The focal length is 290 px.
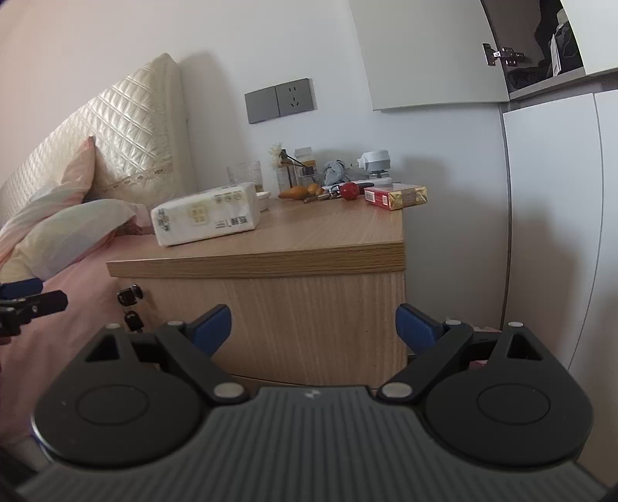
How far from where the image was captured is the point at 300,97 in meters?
0.654

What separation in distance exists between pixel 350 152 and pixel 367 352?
1.713 feet

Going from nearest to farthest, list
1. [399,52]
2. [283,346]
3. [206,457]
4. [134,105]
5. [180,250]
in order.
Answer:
[206,457] → [283,346] → [180,250] → [399,52] → [134,105]

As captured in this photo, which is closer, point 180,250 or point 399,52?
point 180,250

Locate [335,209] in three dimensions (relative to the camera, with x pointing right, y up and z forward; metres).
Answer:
(0.030, 0.042, 0.404)

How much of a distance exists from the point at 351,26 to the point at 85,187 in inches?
33.04

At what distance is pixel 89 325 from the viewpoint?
13.70 inches

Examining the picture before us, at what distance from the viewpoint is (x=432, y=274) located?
2.366 ft

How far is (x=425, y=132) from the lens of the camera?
620mm

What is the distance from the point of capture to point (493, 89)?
0.521 m

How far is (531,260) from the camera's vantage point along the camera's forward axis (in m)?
0.522

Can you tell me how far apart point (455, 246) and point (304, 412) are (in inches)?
29.03

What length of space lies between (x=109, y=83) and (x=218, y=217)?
0.915 meters

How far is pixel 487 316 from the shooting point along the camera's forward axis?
723 millimetres

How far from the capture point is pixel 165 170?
2.133ft

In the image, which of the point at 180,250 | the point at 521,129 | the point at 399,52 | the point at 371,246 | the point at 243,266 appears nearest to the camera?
the point at 371,246

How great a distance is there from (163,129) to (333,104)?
17.33 inches

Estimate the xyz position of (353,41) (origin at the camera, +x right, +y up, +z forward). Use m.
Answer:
(0.098, 0.489, 0.583)

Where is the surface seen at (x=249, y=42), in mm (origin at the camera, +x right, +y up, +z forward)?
(-173, 530, 628)

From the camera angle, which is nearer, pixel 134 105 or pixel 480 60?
pixel 480 60

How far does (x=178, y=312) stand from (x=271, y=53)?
653mm

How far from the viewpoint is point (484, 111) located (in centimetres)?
56.5

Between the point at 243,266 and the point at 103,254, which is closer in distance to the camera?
the point at 243,266
